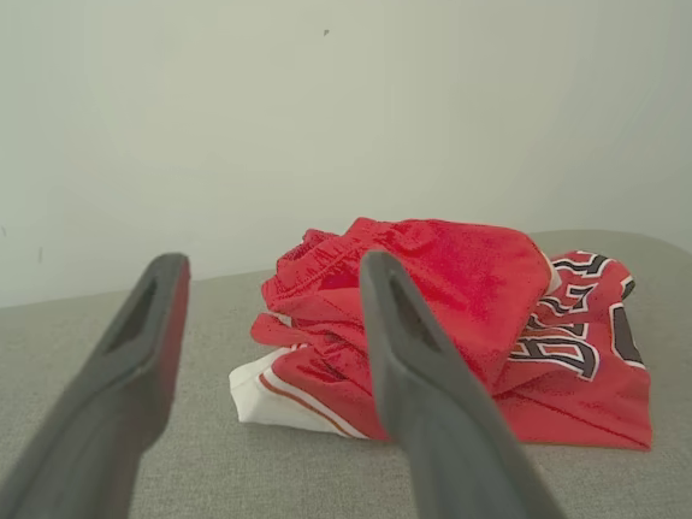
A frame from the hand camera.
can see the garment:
1
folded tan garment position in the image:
No folded tan garment in view
